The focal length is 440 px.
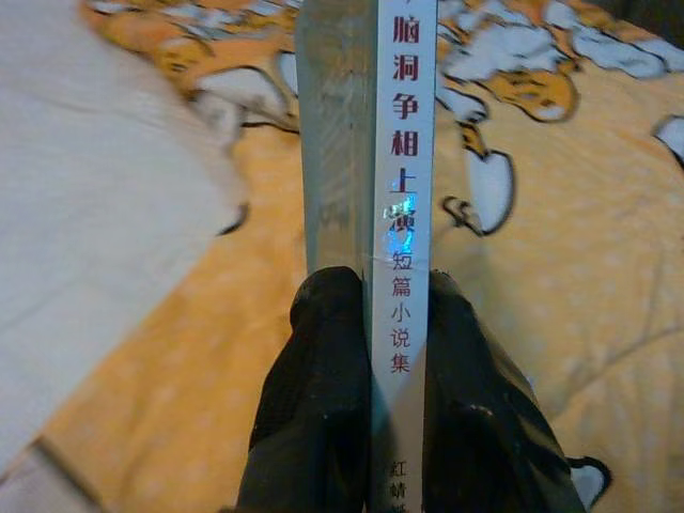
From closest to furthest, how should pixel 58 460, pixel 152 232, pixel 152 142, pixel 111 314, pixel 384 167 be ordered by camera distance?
1. pixel 384 167
2. pixel 58 460
3. pixel 111 314
4. pixel 152 232
5. pixel 152 142

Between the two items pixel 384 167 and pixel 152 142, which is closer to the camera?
pixel 384 167

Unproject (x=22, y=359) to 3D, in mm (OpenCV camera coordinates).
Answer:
(-236, 73, 315)

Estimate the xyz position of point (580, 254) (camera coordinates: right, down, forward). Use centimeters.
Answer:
(19.1, -0.4, 35.5)

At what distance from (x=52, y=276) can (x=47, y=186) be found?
0.465ft

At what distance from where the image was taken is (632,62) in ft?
1.944

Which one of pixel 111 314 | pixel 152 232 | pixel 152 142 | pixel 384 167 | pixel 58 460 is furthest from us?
pixel 152 142

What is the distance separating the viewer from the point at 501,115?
49.0cm

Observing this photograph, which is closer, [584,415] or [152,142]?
[584,415]

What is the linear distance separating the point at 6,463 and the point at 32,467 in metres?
0.027

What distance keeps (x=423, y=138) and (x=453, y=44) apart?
26.24 inches

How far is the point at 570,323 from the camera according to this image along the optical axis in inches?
12.40

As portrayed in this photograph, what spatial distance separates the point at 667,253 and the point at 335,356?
1.283ft

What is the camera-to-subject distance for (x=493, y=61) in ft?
1.947

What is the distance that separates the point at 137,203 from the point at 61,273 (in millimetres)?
97

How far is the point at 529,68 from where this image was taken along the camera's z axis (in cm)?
57.7

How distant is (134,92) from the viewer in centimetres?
58.9

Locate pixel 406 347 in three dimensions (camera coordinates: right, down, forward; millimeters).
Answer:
(9, 14, 69)

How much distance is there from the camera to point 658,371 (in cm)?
30.4

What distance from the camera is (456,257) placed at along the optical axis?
0.314 metres

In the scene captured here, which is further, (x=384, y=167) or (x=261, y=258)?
(x=261, y=258)

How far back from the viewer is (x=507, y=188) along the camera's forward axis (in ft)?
1.347

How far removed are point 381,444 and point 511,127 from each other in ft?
1.556
